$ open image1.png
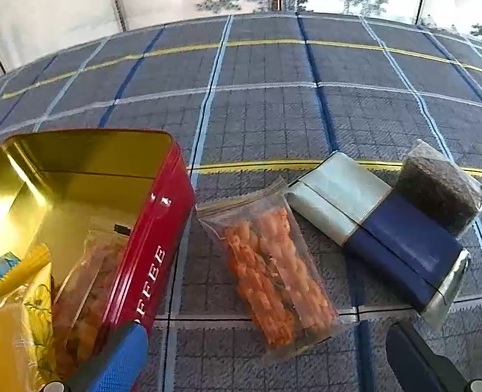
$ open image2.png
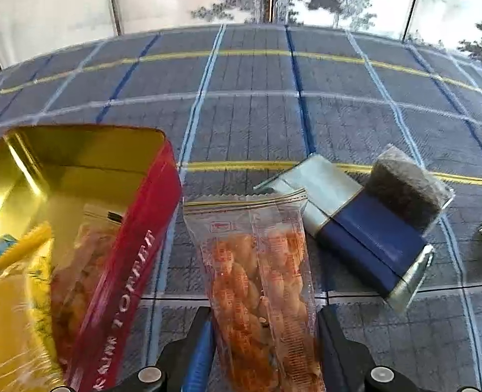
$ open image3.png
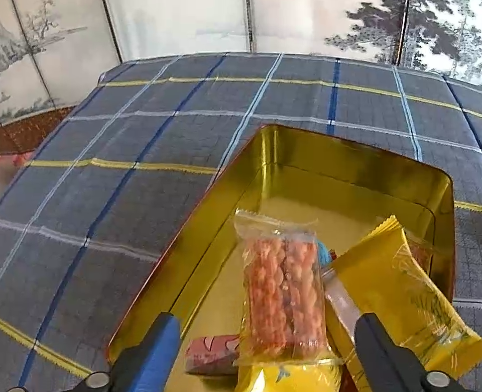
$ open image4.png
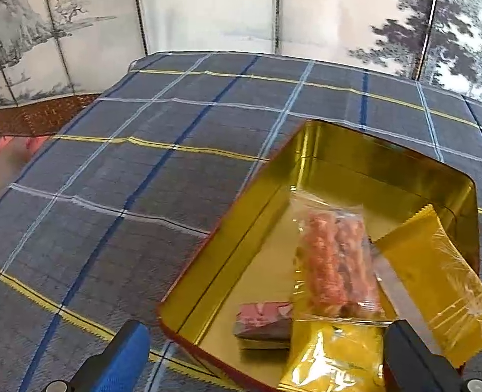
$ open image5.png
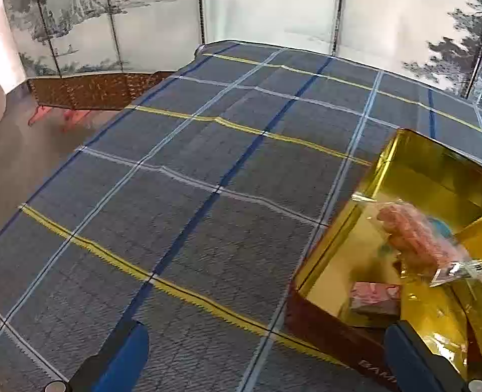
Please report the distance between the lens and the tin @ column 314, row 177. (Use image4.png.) It's 304 millimeters away.
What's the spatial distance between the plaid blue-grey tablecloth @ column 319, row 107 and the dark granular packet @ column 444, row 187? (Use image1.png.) roughly 137 millimeters
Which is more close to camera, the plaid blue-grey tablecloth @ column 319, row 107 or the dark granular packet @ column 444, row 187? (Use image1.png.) It's the dark granular packet.
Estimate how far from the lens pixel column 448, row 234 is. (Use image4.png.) The camera is 243 millimeters from pixel column 448, row 234.
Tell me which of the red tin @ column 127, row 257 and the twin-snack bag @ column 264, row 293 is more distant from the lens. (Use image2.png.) My answer is the red tin.
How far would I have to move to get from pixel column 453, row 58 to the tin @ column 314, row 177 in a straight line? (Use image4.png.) I'd say 899 millimeters.
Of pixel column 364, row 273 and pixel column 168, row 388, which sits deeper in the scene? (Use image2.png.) Pixel column 364, row 273 is more distant.
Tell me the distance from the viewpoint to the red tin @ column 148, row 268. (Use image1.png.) Roughly 147 millimeters from the viewpoint.
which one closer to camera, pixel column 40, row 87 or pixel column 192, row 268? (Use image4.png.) Looks like pixel column 192, row 268.
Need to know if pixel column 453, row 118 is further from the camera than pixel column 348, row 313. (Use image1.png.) Yes.
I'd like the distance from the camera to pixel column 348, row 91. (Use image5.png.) Maybe 457 millimeters.
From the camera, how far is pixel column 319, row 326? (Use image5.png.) Around 168 millimeters.
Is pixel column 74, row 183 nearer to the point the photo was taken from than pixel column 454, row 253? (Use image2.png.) No.
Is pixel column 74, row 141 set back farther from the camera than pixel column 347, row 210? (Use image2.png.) Yes.
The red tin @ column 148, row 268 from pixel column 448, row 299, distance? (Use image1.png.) I'd say 162 millimeters.
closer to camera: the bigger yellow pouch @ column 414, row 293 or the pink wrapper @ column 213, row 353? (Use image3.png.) Looks like the bigger yellow pouch.
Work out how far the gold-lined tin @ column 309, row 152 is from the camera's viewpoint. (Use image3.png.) Estimated at 278 millimeters.
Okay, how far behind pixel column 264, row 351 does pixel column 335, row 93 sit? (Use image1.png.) 132 millimeters more distance.
